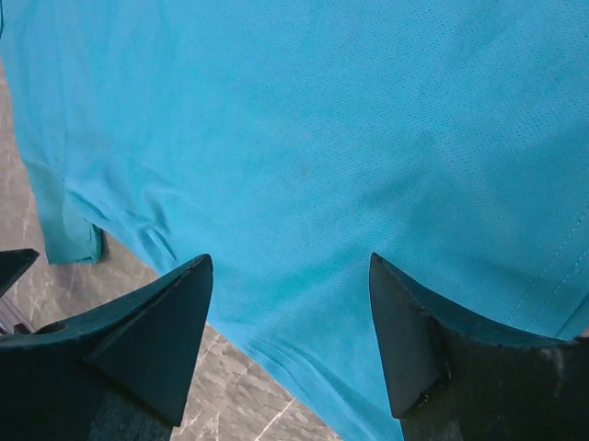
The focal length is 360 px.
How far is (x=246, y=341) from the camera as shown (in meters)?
0.257

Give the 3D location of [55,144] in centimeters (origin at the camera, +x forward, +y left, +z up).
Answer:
(39.5, 27.2, 8.2)

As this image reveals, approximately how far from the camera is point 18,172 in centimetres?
47.7

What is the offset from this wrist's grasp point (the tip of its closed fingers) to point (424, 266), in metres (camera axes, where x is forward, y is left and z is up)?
(0.034, -0.068, -0.006)

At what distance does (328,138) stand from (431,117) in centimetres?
5.7

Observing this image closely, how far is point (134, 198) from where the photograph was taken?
1.035 feet

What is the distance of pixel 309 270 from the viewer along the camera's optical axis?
0.736 ft

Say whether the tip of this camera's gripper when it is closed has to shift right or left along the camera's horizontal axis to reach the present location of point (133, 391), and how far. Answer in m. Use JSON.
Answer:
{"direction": "left", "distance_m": 0.033}

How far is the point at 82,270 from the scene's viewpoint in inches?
16.38

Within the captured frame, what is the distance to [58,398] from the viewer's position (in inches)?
2.31

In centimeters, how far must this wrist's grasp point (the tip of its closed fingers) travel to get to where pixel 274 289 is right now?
9.9

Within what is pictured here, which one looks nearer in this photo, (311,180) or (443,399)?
(443,399)

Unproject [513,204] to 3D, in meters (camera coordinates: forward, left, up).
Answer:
(0.155, -0.092, 0.006)

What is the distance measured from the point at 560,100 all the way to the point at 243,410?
0.956 ft

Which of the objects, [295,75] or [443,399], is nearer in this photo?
[443,399]

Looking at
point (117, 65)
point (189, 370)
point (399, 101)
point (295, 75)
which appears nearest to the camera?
point (189, 370)

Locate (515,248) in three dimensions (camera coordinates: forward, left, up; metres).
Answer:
(0.158, -0.094, -0.013)

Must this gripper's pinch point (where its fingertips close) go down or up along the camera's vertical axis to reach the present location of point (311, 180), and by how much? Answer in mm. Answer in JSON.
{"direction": "up", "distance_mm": 41}

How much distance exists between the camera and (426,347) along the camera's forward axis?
79 millimetres

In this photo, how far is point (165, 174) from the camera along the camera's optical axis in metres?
0.291

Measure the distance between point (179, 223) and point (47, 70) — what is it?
0.250 metres

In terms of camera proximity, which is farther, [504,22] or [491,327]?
[504,22]

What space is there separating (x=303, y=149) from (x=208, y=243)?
0.370 ft

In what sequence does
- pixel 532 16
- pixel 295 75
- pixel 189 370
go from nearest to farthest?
pixel 189 370, pixel 532 16, pixel 295 75

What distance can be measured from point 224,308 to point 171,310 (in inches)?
6.91

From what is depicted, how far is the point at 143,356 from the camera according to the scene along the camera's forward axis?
0.085 m

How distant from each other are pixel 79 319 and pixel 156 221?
0.232 m
